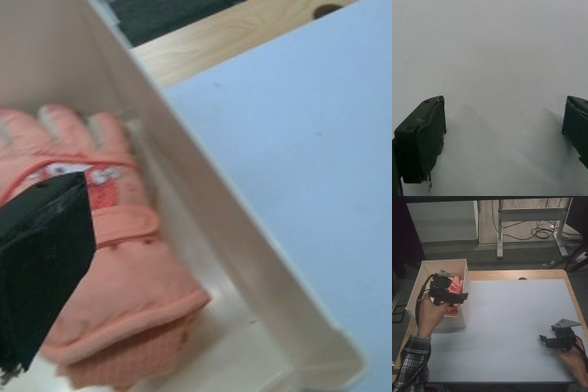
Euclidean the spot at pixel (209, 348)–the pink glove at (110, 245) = 11cm
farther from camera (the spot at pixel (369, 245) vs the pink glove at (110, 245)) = the spot at pixel (369, 245)
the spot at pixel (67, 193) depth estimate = 9cm
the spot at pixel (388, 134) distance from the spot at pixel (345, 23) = 16cm
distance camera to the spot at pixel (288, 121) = 33cm
